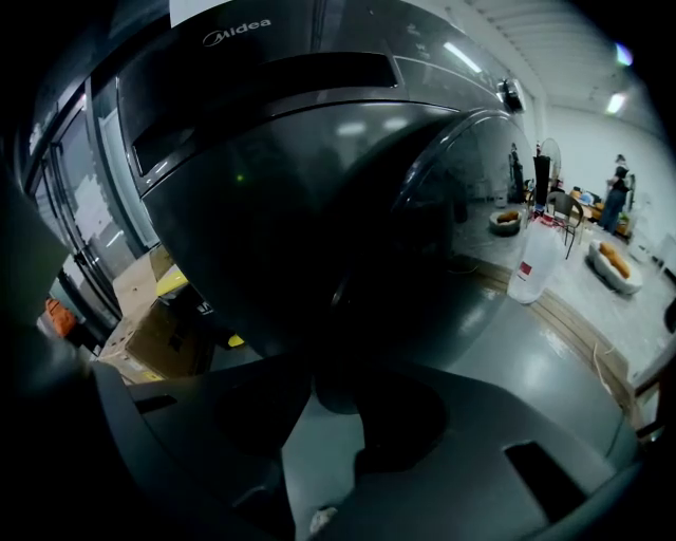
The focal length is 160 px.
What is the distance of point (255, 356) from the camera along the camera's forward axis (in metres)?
0.720

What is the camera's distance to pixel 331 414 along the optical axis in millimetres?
453
